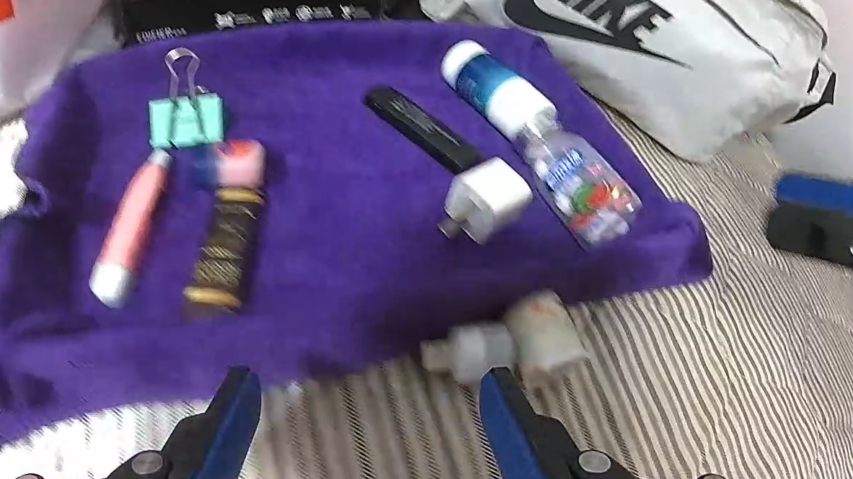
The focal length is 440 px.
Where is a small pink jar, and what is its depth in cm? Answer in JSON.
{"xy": [233, 162], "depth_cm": 19.6}
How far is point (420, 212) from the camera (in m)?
0.219
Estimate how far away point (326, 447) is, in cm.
15.6
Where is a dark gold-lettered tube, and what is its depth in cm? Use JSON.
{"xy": [224, 252], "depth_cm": 18.1}
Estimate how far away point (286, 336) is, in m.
0.145
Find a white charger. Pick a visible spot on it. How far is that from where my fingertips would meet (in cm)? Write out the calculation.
Where the fingertips would meet: at (369, 376), depth ≈ 13.1 cm
White charger: at (489, 198), depth ≈ 19.5 cm
Forward = object depth − fingertip depth = 19.5 − 13.1 = 6.4 cm
Right of the fingertips ≈ 5.4 cm
Down from the fingertips ≈ -6.3 cm
Straight-line distance = √(forward² + right² + down²) = √(6.4² + 5.4² + (-6.3)²) = 10.5 cm
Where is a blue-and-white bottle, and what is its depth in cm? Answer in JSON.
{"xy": [489, 86], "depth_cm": 24.7}
